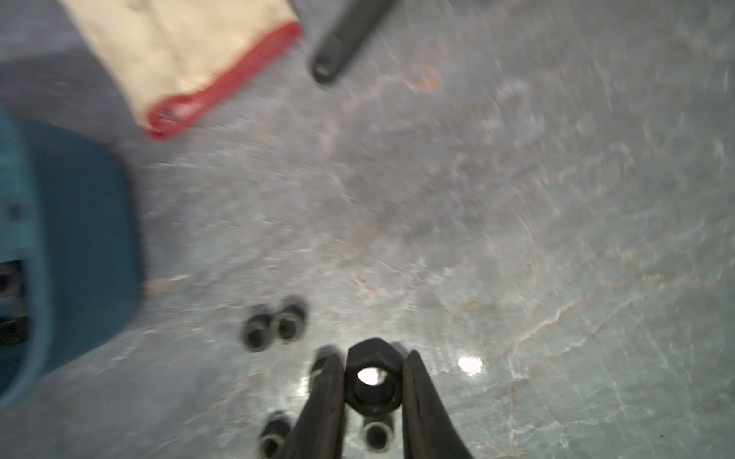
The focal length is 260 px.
Give me the range from the camera to the point at [360, 210]. Report lengths in inches. No need to be exact. 7
Estimate the distance from the camera to the point at [215, 145]. Report lengths in inches. No need to be exact. 7
Estimate depth: the point at [87, 269]. Report lengths in inches. No need to be exact. 6
What's the distance from my viewpoint to the point at [663, 97]? Report lengths in inches. No need to be exact. 7
